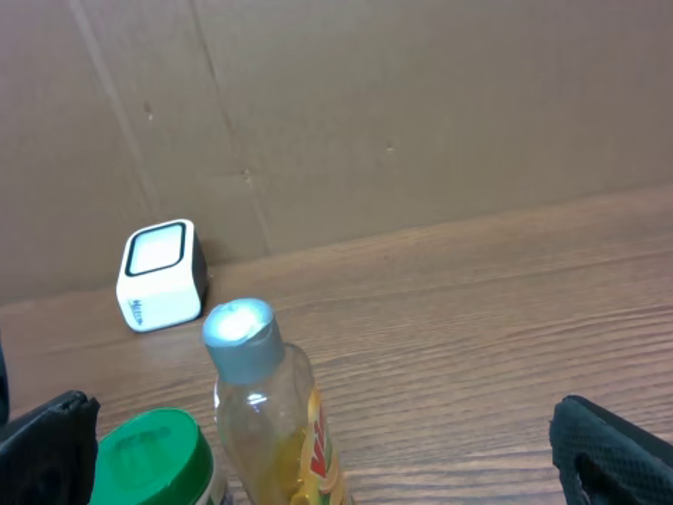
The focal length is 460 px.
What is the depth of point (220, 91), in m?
0.569
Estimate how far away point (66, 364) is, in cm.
50.9
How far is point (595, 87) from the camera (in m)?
0.537
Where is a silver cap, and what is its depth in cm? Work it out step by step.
Position in the image: (241, 331)
Edge pixels: (230, 301), (256, 380)
Apparent size = sqrt((256 - 230)^2 + (380 - 301)^2) = 83 px
Actual size: about 3.5 cm
Distance from the camera = focal length * actual size / apparent size = 460 * 3.5 / 83 = 19.4 cm
